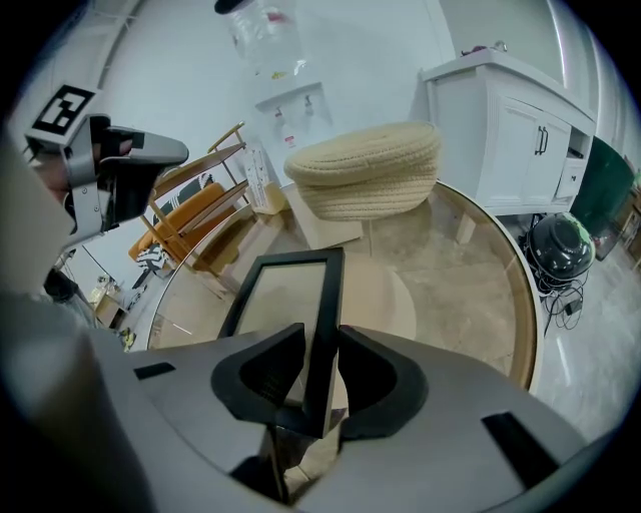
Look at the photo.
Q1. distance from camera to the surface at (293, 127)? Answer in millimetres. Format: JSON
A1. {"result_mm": 458}

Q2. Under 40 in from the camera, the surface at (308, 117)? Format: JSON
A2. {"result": true}

